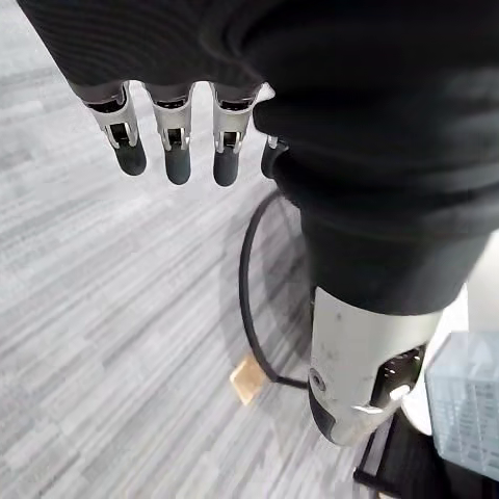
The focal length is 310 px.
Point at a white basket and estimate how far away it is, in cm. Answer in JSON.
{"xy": [477, 384], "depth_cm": 67.7}
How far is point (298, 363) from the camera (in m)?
1.051
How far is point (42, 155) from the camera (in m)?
0.574
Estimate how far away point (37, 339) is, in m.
0.555
